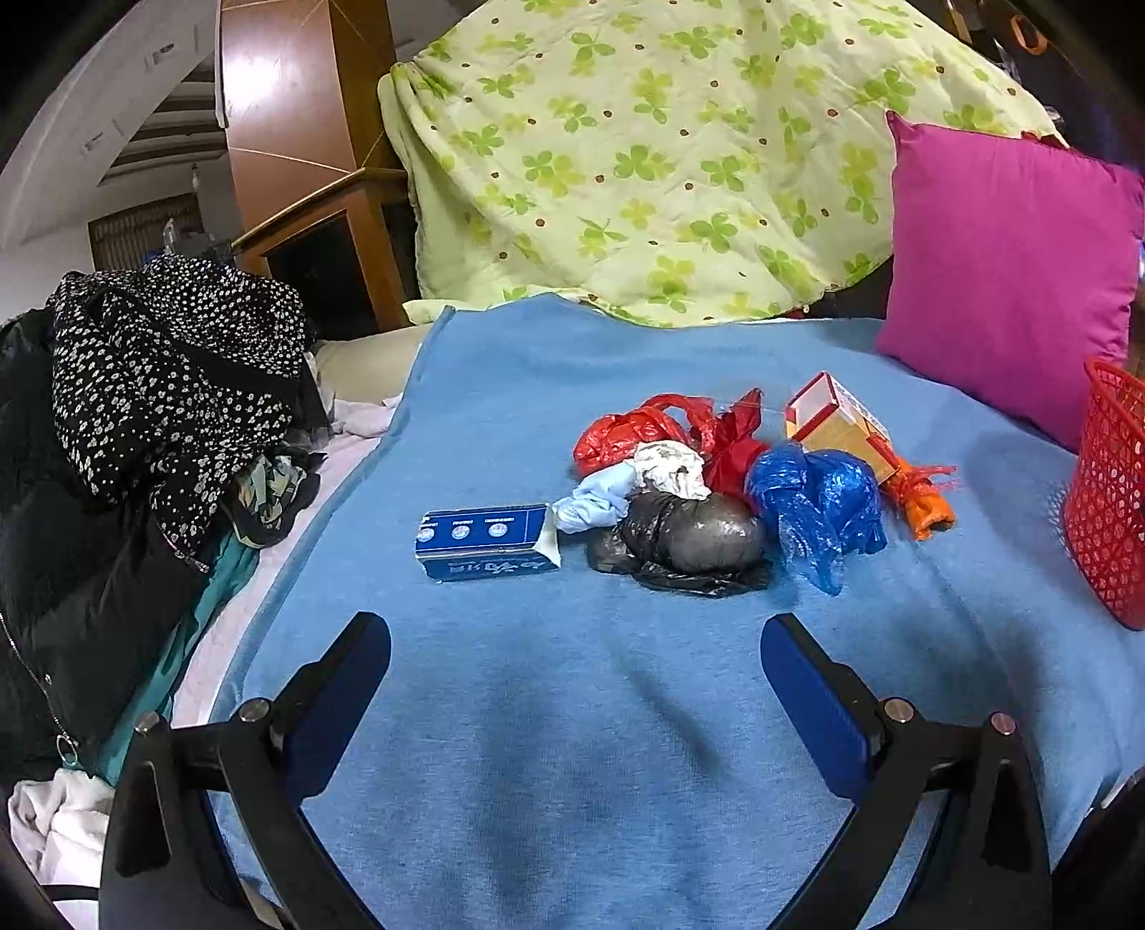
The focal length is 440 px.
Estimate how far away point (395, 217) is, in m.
0.832
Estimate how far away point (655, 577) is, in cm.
26.1
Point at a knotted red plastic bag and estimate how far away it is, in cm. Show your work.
Location: (614, 437)
Opposite edges: (577, 441), (715, 422)
Span in pixels = √((715 − 577)² + (441 − 422)²) = 139 px
True span ≈ 11.3 cm
Distance = focal length × true span ÷ span in pixels = 440 × 11.3 ÷ 139 = 35.8 cm
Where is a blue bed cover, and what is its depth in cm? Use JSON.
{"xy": [574, 747], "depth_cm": 19.5}
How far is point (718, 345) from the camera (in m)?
0.574
